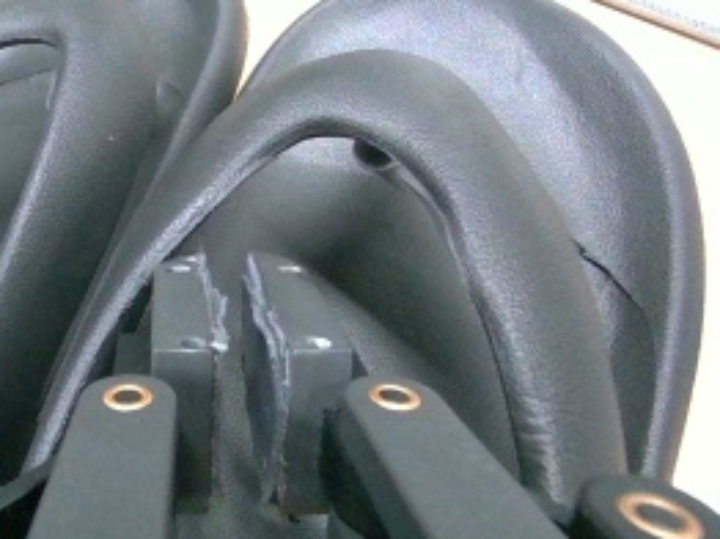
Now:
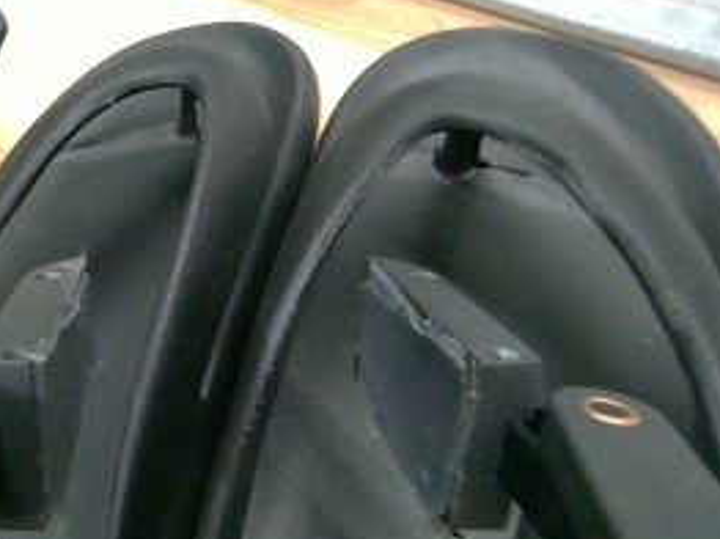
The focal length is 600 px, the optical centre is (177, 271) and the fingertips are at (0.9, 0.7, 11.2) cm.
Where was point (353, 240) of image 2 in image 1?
[240, 233]
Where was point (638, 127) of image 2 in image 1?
[598, 120]
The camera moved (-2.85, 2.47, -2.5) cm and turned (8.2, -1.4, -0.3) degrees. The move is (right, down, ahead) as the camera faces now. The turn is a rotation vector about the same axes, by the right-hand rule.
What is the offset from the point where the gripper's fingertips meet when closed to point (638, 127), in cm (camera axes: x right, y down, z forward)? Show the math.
In image 1: (598, 120)
Lens distortion: small
Without the rotation = (598, 120) rotated by (-8.2, 1.4, 0.3) degrees = (610, 209)
Disparity in y = 209 - 127 = 82 px
Pixels from centre = 209 - 271 = -62 px
Depth = (focal length × move down - pixels from centre × move ahead) / disparity = (600 × 2.47 - (-62) × (-2.5)) / 82 = (1482 - 155) / 82 = 1327 / 82 = 16.2 cm
Right of the camera = (x - centre x) × depth / focal length = (638 - 177) × 16.2 / 600 = 12.4 cm
Down from the camera = (y - centre y) × depth / focal length = (127 - 271) × 16.2 / 600 = -3.9 cm
Offset = (right, down, depth) - fingertips = (12.4, -3.9, 16.2) - (0.9, 0.7, 11.2) = (11.5, -4.6, 5.0) cm
Between the fingers? no
